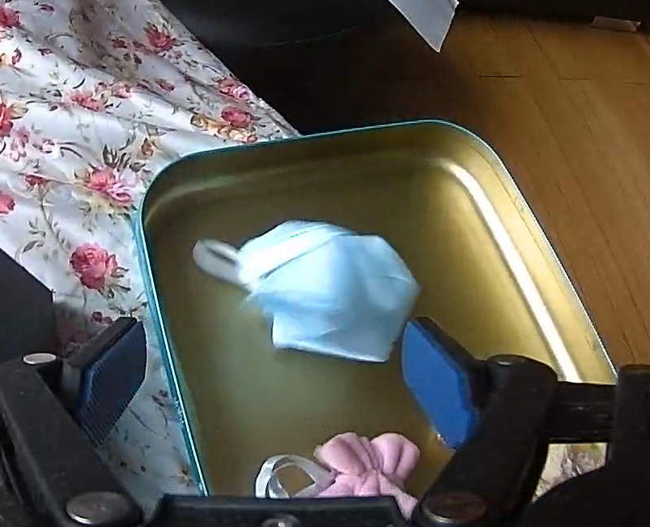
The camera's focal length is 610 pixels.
Which is more close to camera, the gold metal tray at <485, 180> or the light blue face mask at <331, 293>? Answer in a sentence.
Answer:
The gold metal tray at <485, 180> and the light blue face mask at <331, 293> differ in depth, and the closer of them is the light blue face mask.
What's the distance between the spot at <485, 2> and the gold metal tray at <485, 180>? Report lengths in meters. Roughly is fine. Answer in a sentence.
Answer:
The Euclidean distance from the spot at <485, 2> to the gold metal tray at <485, 180> measures 0.77 m.
Please give distance of the spot at <24, 419> from the light blue face mask at <331, 293>. Report lengths in meters. Roughly is fine. Answer in a sentence.
Answer:
The direct distance between the spot at <24, 419> and the light blue face mask at <331, 293> works out to 0.17 m.
I need to know if the spot at <485, 2> is closer than 0.6 m to the camera. Yes or no?
Answer:
No.
Find the difference in distance from the camera, the spot at <490, 188> versus the spot at <316, 263>. Report lengths in meters. Roughly is fine. Answer in a sentence.
Answer:
Along the optical axis, the spot at <490, 188> is offset behind the spot at <316, 263> by 0.08 m.
From the camera, how far is the spot at <128, 268>? Report lengths in meters. Roughly is fine. Answer in a sentence.
Answer:
The estimated depth of the spot at <128, 268> from the camera is 0.27 m.
